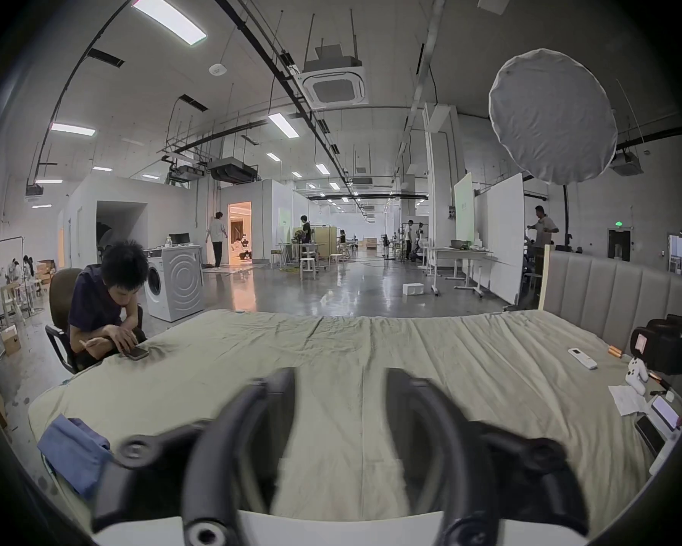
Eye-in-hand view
1. Is the gap between the camera and point column 494, row 242 smaller than 4 feet?
(A) Yes
(B) No
B
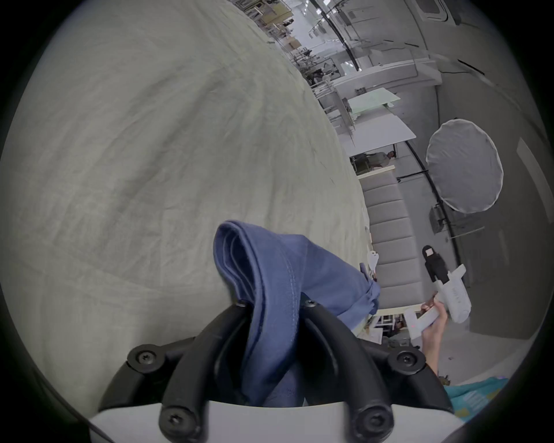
2. Is the gap between the camera and point column 273, row 111 smaller than 1 foot?
(A) Yes
(B) No
A
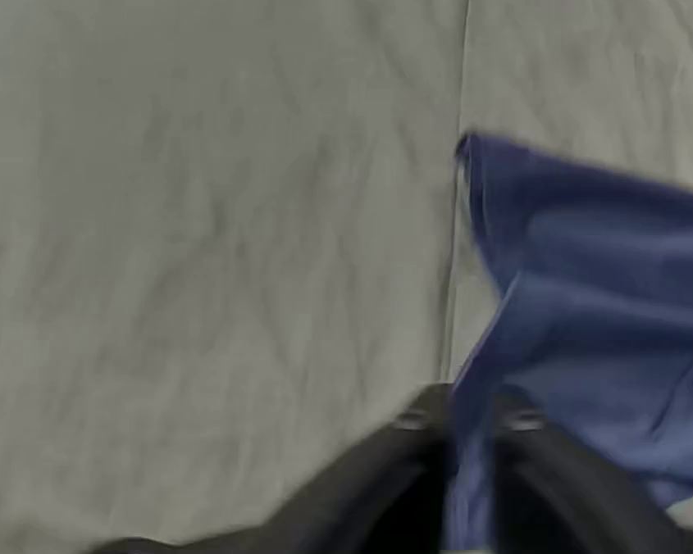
3. Is the gap between the camera and point column 459, row 59 smaller than 1.3 feet?
(A) Yes
(B) No
A
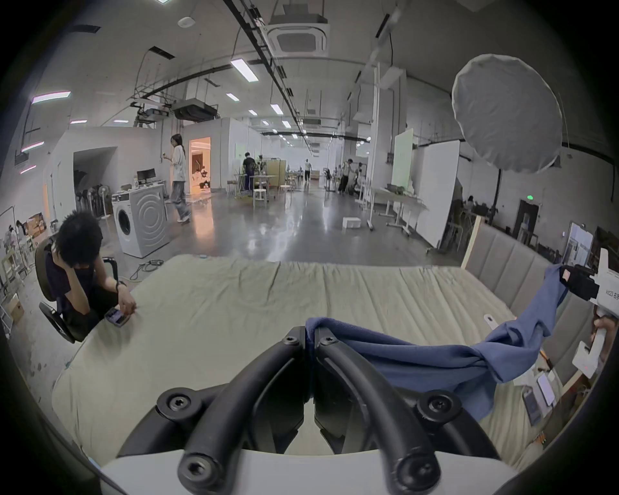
4. Is the gap between the camera and point column 344, row 126 smaller than 10 feet?
(A) Yes
(B) No
B
